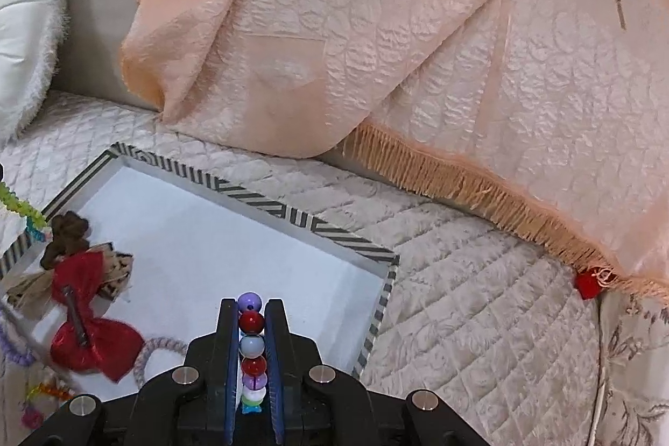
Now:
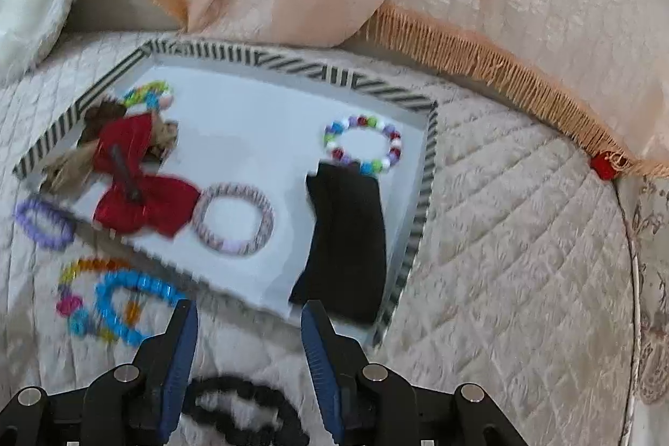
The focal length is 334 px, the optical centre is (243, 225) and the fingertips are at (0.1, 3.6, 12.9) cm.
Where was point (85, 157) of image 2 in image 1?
[44, 284]
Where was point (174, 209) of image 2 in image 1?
[118, 355]
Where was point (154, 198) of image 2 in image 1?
[101, 342]
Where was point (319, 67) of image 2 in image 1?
[279, 205]
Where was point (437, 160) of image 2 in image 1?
[388, 316]
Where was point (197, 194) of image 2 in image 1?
[141, 342]
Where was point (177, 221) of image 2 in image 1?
[120, 368]
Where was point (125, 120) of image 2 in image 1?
[78, 257]
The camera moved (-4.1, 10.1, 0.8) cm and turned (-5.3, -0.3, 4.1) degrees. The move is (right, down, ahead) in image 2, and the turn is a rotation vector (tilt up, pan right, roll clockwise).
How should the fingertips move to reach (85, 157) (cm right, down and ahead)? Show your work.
In image 1: (44, 284)
Lens distortion: too large to triangulate
Depth ≈ 25.8 cm
Right of the camera ≈ -13.5 cm
Down from the camera ≈ -5.9 cm
Offset = (right, down, depth) - fingertips = (-13.5, -5.9, 25.8) - (0.1, 3.6, 12.9) = (-13.6, -9.5, 12.9) cm
Between the fingers? no
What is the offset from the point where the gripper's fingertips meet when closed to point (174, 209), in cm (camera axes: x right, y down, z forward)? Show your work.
In image 1: (118, 355)
Lens distortion: too large to triangulate
Depth ≈ 23.8 cm
Right of the camera = (x - centre x) × depth / focal length = (174 - 243) × 23.8 / 334 = -4.9 cm
Down from the camera = (y - centre y) × depth / focal length = (209 - 225) × 23.8 / 334 = -1.1 cm
Offset = (right, down, depth) - fingertips = (-4.9, -1.1, 23.8) - (0.1, 3.6, 12.9) = (-5.0, -4.7, 10.9) cm
Between the fingers? no
